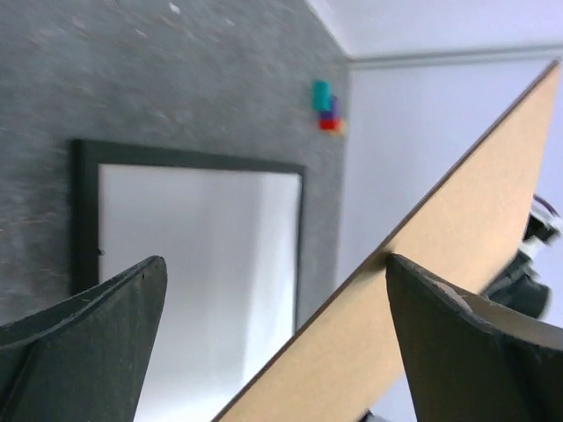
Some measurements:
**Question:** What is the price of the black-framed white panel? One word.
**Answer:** Unknown

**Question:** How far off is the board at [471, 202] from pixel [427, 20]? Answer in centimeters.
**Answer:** 69.7 centimeters.

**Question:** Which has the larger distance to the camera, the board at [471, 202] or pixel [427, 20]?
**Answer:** Pixel [427, 20].

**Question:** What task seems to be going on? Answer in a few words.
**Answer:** Handling a flat tan board

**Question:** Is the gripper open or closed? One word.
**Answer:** Open

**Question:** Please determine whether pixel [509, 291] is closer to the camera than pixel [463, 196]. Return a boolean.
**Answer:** False

